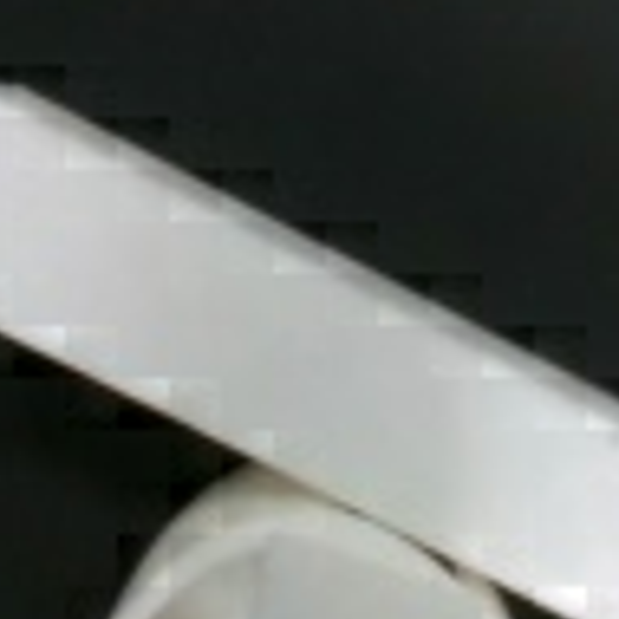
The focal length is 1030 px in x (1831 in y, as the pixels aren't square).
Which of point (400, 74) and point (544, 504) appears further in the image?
point (400, 74)

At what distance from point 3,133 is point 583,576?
4.03 inches

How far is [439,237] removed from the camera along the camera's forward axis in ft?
0.65

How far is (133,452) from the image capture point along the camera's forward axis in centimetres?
20.2

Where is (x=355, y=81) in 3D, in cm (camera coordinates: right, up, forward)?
(0.9, 2.4, 19.6)

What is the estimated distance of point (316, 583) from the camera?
0.15 meters

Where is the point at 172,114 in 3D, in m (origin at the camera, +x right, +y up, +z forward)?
(-0.026, 0.021, 0.197)

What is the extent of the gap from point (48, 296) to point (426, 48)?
0.242ft

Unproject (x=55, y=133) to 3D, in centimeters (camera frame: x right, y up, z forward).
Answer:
(-4.0, 1.5, 16.7)

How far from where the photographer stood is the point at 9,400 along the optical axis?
202 mm

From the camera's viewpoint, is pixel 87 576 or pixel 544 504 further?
pixel 87 576

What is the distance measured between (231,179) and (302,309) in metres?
0.04

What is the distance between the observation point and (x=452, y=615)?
153mm

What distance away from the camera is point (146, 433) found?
0.660ft

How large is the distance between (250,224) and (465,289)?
0.162 feet

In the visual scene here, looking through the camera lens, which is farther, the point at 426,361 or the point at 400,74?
the point at 400,74

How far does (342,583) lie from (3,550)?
0.265 ft

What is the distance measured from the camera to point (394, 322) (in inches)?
6.60

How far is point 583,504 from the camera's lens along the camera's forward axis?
0.554ft

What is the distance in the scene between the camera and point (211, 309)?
168 mm

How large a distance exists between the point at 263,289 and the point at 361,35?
0.04 metres
